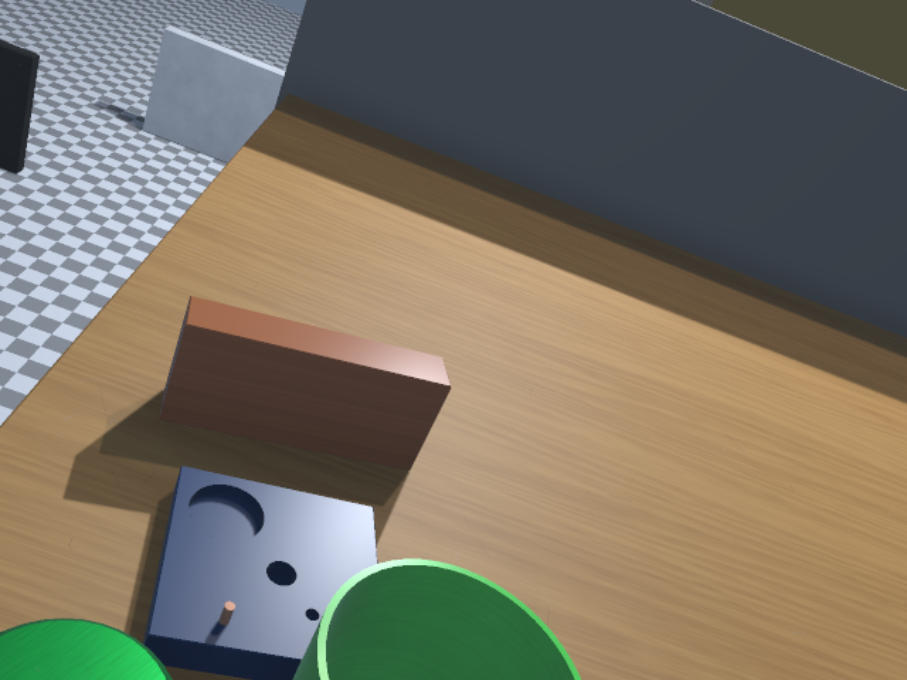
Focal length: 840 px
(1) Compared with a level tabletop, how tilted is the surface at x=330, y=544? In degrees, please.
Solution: around 0 deg
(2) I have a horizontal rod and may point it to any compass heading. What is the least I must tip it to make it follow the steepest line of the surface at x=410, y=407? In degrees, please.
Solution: around 90 deg
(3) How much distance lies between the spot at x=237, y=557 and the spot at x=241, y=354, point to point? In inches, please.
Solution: around 5 inches
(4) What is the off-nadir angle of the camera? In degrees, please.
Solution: around 62 deg
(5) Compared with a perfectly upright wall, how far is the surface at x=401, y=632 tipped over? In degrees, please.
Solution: around 1 deg
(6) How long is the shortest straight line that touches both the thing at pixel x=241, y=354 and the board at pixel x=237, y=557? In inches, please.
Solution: around 2 inches
